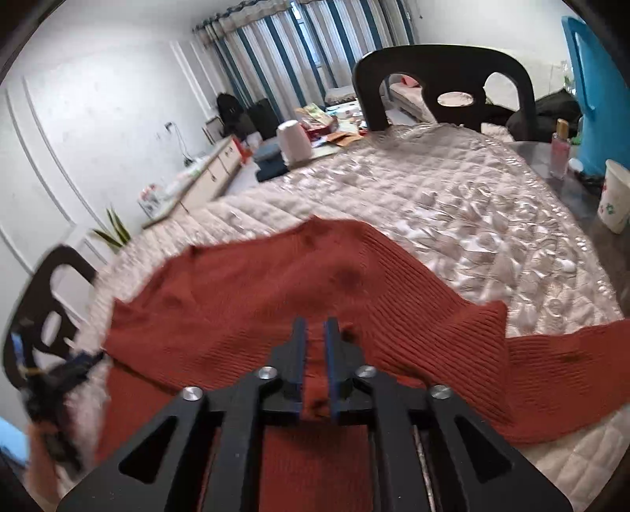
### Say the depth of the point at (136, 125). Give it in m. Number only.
1.47

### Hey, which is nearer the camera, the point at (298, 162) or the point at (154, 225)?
point at (298, 162)

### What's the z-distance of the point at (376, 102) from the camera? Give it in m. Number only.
0.34

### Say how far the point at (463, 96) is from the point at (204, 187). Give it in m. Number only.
2.55

